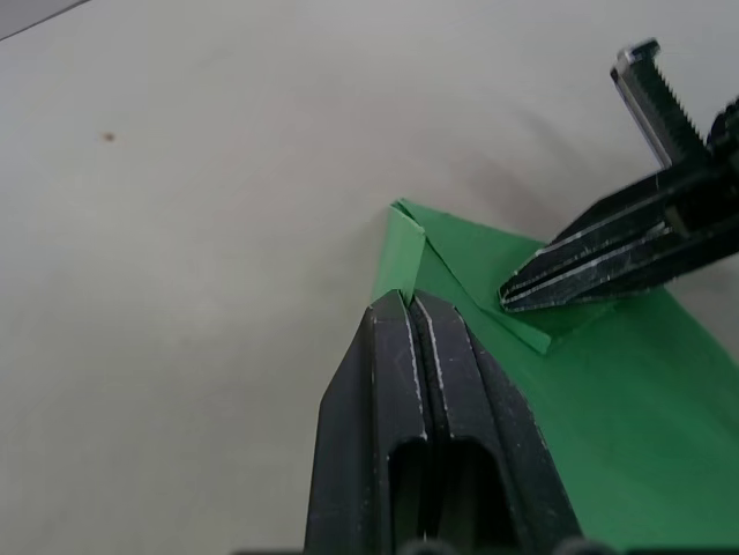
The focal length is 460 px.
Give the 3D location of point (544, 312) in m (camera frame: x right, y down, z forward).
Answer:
(0.050, 0.010, 0.130)

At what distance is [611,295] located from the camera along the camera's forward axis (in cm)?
12.5

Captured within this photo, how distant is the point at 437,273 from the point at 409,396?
0.243 ft

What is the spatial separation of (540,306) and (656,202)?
0.043 m

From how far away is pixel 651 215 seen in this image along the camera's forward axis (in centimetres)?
12.5

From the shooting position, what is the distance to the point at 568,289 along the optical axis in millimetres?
125

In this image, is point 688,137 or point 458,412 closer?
point 458,412

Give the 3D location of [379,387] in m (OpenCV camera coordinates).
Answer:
(0.001, 0.015, 0.063)

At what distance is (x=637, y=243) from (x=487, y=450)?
94 mm

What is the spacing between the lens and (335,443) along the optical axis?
0.196 ft

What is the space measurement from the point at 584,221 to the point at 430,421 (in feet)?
0.308

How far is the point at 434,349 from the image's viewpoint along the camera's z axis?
0.229 ft

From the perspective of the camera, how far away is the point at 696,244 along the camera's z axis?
12.3 centimetres

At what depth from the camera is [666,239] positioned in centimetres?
12.4

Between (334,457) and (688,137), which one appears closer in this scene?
(334,457)

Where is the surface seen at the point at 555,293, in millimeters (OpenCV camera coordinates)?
(52, 5, 128)

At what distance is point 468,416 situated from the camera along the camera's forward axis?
2.40 inches

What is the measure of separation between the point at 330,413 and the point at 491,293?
0.270 ft

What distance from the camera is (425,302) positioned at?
8.2cm

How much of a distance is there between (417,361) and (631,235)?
3.53 inches
